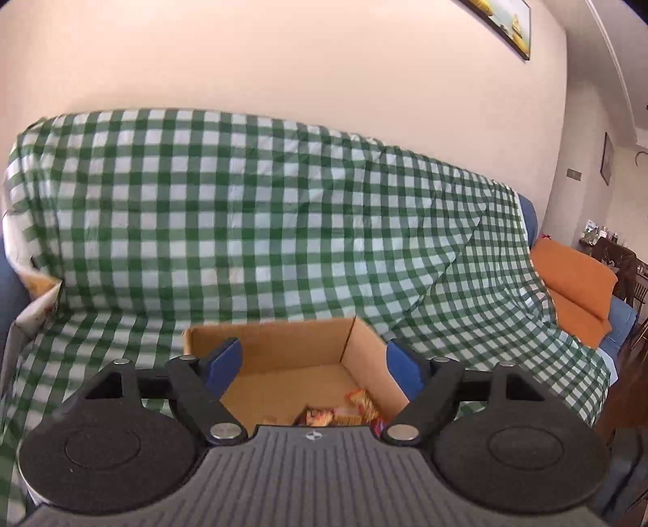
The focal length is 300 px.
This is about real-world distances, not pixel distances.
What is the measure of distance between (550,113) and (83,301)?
2330 millimetres

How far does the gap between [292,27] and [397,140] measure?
48.6 cm

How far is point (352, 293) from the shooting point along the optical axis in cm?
71.7

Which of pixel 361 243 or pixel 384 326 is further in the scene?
pixel 361 243

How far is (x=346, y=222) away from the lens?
0.730 meters

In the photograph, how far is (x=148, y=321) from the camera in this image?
1.815 feet

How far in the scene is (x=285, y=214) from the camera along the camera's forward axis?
65.9 centimetres

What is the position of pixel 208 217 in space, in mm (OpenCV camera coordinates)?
(-223, -110, 593)

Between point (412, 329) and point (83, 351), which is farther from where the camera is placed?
point (412, 329)

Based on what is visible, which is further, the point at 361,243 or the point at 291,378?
the point at 361,243

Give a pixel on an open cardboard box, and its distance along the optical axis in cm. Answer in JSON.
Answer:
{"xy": [283, 348], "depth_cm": 46.8}

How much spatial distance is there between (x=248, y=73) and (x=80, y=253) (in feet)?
1.912

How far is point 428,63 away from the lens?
0.831 m

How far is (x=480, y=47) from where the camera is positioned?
886mm

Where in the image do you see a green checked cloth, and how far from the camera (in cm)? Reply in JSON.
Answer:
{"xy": [263, 226], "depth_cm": 64.5}

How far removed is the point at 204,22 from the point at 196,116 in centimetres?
30.9

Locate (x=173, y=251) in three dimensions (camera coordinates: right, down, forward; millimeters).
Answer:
(-285, -39, 555)

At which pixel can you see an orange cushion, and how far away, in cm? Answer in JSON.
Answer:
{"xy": [574, 283], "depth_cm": 90.7}

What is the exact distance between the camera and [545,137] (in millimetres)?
1289

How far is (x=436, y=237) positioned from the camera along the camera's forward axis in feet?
2.793
